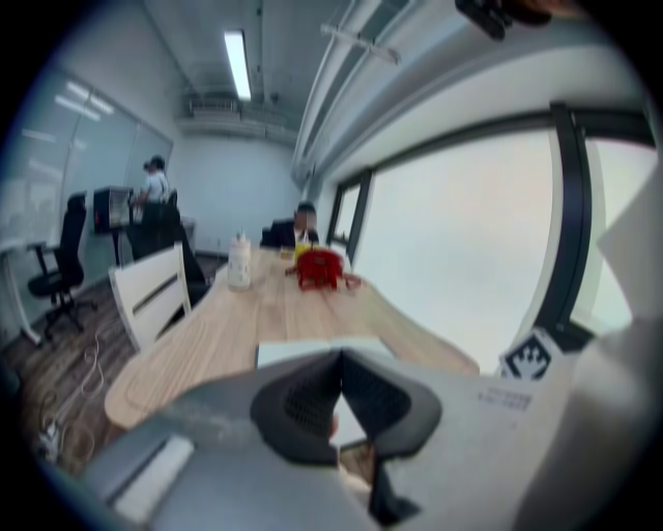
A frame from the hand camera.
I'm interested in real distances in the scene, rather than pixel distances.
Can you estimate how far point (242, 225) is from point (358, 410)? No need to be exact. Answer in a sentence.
It's about 12 feet.
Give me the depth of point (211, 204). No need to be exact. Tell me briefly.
Depth: 8 feet.
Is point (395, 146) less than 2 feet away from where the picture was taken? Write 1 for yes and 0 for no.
0
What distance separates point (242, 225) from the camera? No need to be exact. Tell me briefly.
About 9 feet.
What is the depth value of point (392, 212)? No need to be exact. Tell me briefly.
Approximately 4 feet.
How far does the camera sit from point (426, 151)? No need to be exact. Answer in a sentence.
It's roughly 3 feet from the lens.
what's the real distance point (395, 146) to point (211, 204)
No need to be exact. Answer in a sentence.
I'd say 11 feet.
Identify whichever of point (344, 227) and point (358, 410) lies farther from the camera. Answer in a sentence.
Point (344, 227) is further.
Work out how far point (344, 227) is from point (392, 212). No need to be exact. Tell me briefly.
Around 3 feet, point to point.
